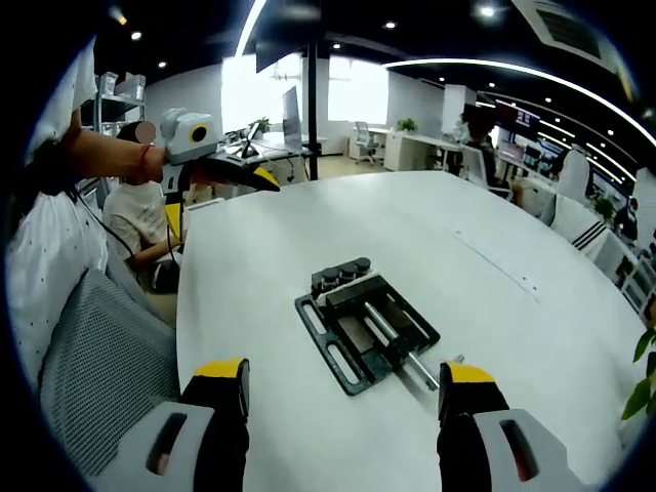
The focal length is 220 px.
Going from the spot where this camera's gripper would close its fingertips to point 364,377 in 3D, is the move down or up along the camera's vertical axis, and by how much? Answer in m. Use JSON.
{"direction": "down", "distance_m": 0.064}

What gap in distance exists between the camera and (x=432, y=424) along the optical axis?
0.529 feet

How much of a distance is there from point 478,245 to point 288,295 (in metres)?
0.426

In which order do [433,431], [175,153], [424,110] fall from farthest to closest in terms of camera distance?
[424,110], [175,153], [433,431]

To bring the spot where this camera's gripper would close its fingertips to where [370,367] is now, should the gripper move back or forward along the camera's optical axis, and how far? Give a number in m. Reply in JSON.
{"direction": "forward", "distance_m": 0.076}

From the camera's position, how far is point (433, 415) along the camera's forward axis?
17.0 centimetres

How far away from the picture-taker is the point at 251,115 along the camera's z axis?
10.529ft

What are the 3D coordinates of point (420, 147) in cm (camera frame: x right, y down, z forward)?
(147.3, -199.1, 329.9)

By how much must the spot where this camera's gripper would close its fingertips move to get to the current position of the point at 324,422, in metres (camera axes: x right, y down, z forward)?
(-0.017, 0.100, 0.046)

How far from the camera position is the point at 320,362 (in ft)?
0.751

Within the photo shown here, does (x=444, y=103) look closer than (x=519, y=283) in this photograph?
No

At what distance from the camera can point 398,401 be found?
18.8 cm

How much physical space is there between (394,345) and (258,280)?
233 mm

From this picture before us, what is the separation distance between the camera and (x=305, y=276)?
0.345 meters

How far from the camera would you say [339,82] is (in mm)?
3416

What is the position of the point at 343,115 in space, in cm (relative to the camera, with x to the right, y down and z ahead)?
(13.0, -304.6, 388.3)

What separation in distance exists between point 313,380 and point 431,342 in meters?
0.146

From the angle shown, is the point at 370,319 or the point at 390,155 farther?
the point at 390,155

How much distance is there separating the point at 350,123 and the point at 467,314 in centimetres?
481.2

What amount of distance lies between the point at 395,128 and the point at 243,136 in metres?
2.975

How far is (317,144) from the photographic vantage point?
0.849 meters

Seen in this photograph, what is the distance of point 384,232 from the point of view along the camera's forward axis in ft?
1.507

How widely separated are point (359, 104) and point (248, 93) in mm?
2319

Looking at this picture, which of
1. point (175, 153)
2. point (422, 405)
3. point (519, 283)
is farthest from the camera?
point (519, 283)

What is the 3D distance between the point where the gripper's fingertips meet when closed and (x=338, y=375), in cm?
10.6

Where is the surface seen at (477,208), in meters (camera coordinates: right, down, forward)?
(0.475, -0.173, 0.619)

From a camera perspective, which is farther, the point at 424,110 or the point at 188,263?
the point at 424,110
